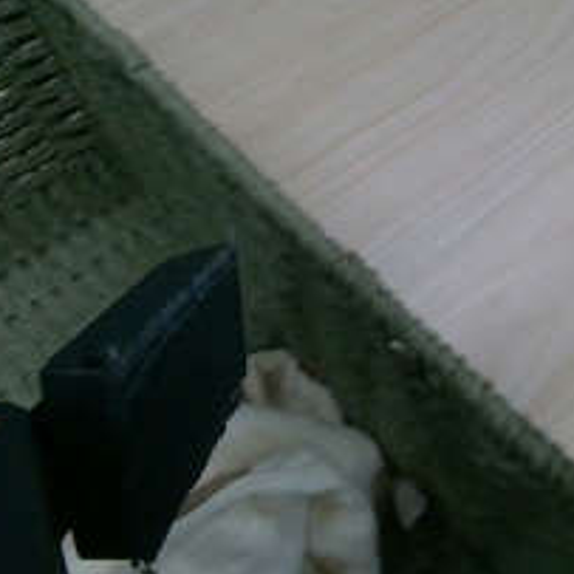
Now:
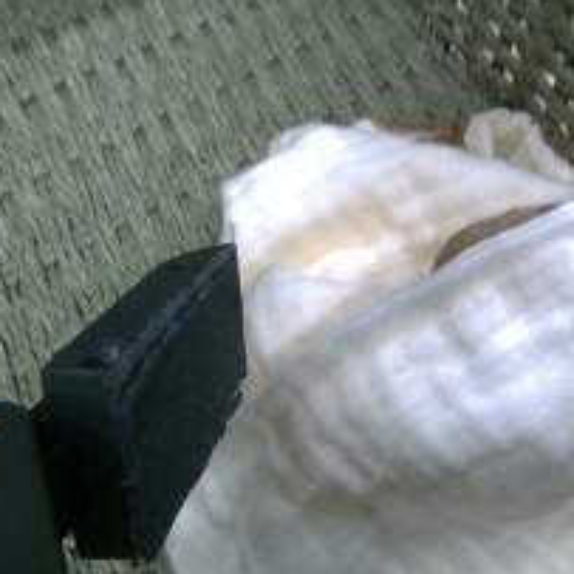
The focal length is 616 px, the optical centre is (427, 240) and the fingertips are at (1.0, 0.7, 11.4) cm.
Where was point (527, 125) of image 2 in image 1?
[286, 360]
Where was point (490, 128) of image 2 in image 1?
[255, 370]
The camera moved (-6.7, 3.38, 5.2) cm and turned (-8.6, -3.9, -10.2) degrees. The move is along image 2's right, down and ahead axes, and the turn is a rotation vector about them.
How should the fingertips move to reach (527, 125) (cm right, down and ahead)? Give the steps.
Match in image 1: (286, 360)
Lens distortion: small
Without the rotation = (286, 360) rotated by (8.6, 3.9, 10.2) degrees = (321, 243)
Parallax in x = 321 - 527 = -206 px
Pixels from centre = 321 - 427 = -106 px
Depth = (focal length * move right - pixels from centre * move ahead) / parallax = (616 * (-6.7) - (-106) * 5.2) / (-206) = (-4127.2 - (-551.2)) / (-206) = -3576 / (-206) = 17.4 cm
Right of the camera = (x - centre x) * depth / focal length = (527 - 427) * 17.4 / 616 = 2.8 cm
Down from the camera = (y - centre y) * depth / focal length = (125 - 240) * 17.4 / 616 = -3.2 cm
From the fingertips = (right, down, depth) - fingertips = (2.8, -3.2, 17.4) - (1.0, 0.7, 11.4) = (1.8, -3.9, 6.0) cm
Between the fingers? no
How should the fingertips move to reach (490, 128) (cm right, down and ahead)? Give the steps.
Match in image 1: (255, 370)
Lens distortion: small
Without the rotation = (255, 370) rotated by (8.6, 3.9, 10.2) degrees = (290, 247)
Parallax in x = 290 - 490 = -200 px
Pixels from centre = 290 - 427 = -137 px
Depth = (focal length * move right - pixels from centre * move ahead) / parallax = (616 * (-6.7) - (-137) * 5.2) / (-200) = (-4127.2 - (-712.4)) / (-200) = -3414.8 / (-200) = 17.1 cm
Right of the camera = (x - centre x) * depth / focal length = (490 - 427) * 17.1 / 616 = 1.7 cm
Down from the camera = (y - centre y) * depth / focal length = (128 - 240) * 17.1 / 616 = -3.1 cm
From the fingertips = (right, down, depth) - fingertips = (1.7, -3.1, 17.1) - (1.0, 0.7, 11.4) = (0.7, -3.8, 5.7) cm
Between the fingers? no
